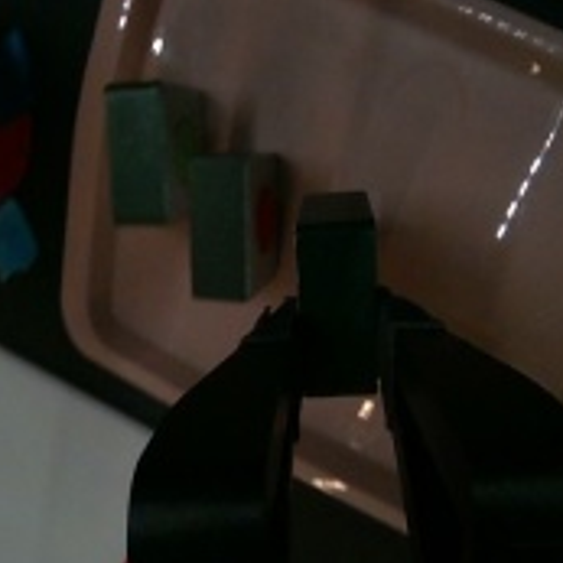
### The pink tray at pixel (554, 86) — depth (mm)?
167

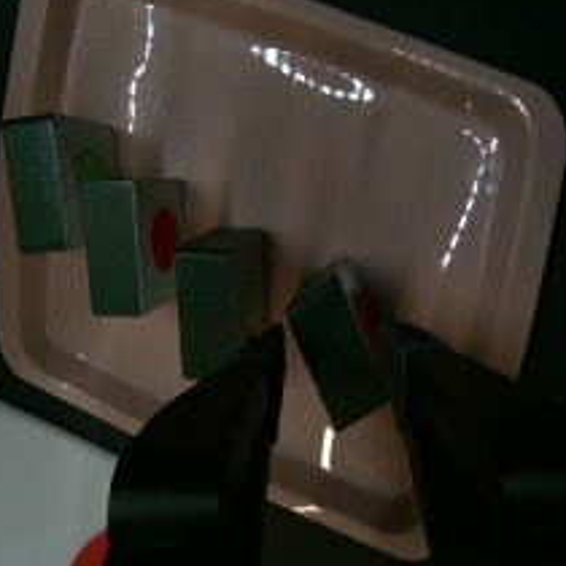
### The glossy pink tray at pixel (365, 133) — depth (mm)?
170

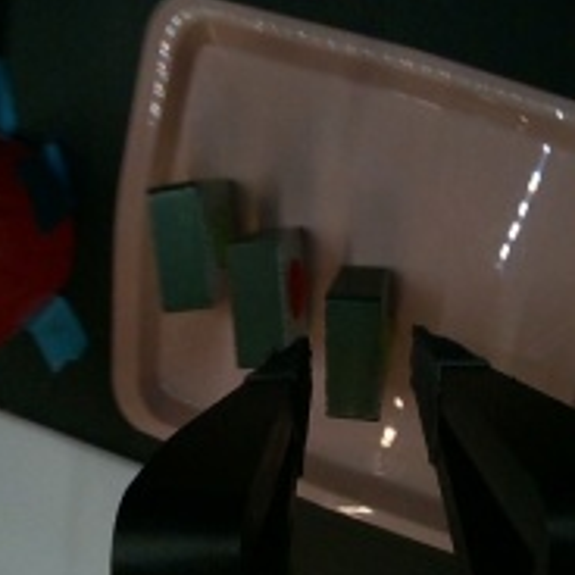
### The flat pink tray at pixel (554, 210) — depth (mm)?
208

